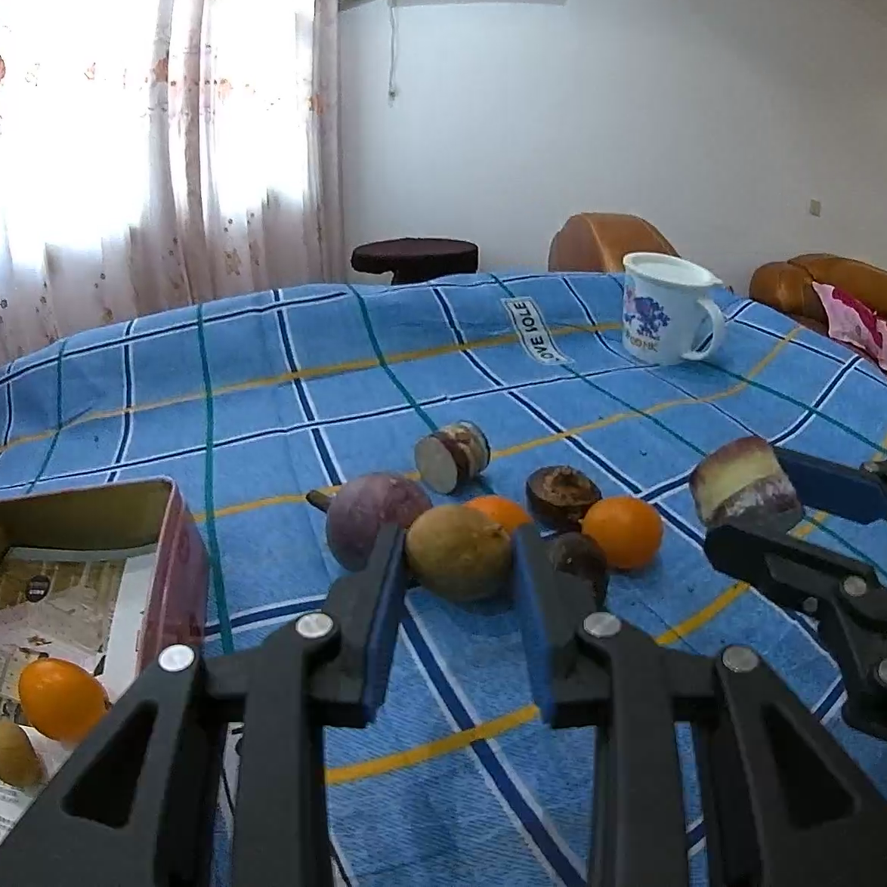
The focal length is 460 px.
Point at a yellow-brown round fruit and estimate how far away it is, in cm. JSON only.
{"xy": [456, 560], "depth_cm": 10.6}
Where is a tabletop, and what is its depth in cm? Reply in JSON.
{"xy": [623, 389], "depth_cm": 38.2}
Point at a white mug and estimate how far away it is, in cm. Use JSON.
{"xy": [661, 313], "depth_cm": 40.8}
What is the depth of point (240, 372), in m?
0.368
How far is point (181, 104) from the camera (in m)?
0.998
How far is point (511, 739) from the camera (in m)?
0.135
